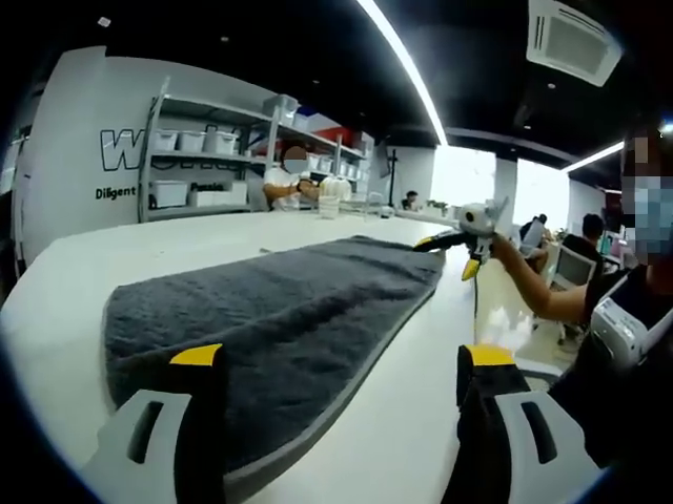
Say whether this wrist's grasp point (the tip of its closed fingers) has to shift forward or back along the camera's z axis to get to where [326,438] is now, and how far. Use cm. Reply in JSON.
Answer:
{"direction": "back", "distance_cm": 2.1}

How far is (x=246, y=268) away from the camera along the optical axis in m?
0.36

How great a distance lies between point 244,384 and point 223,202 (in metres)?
2.59

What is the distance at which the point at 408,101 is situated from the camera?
134.08 inches

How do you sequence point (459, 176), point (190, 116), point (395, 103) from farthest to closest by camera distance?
point (459, 176) → point (395, 103) → point (190, 116)

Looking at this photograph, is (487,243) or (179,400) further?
(487,243)

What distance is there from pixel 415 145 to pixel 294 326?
648.2 centimetres

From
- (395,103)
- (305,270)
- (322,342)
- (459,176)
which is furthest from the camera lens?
(459,176)

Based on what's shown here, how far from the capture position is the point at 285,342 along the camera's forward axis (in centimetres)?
19.2

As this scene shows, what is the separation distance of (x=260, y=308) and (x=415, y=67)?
9.551 ft

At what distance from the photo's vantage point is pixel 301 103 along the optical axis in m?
3.44

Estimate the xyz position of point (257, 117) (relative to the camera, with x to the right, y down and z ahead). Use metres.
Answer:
(-1.011, -1.622, 2.207)

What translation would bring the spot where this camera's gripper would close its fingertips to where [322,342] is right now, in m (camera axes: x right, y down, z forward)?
(-0.015, 0.036, 0.075)

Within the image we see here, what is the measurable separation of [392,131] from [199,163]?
4.74 metres

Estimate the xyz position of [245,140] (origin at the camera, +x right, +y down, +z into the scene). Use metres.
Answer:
(-1.367, -1.596, 2.711)

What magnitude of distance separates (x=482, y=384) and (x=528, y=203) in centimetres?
633.0

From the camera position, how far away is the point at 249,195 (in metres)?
1.75

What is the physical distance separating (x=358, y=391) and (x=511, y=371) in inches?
4.62

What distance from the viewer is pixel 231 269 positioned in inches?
13.77

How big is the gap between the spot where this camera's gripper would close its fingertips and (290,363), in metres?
0.07

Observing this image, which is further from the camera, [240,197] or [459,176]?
[459,176]

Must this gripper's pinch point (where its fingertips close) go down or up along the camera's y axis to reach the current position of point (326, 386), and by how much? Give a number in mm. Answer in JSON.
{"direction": "down", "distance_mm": 52}

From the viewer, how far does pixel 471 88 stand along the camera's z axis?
247.1cm

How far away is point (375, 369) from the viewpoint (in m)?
0.18

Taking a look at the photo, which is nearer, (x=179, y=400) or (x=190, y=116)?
(x=179, y=400)

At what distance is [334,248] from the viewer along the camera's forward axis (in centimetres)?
56.6

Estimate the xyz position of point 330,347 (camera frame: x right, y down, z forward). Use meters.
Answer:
(-0.009, 0.089, 0.195)
